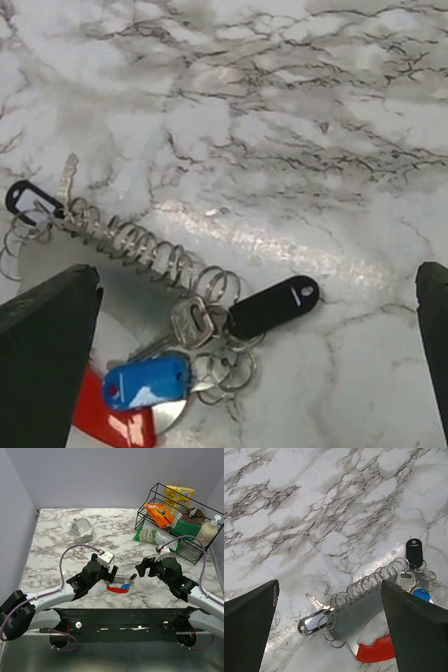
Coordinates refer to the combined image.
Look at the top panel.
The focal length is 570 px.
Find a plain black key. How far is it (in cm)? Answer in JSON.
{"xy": [273, 305], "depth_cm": 27.8}
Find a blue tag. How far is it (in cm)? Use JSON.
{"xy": [145, 383], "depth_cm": 28.1}
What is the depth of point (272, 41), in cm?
33.1
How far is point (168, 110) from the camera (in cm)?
33.9
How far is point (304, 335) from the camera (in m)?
0.278
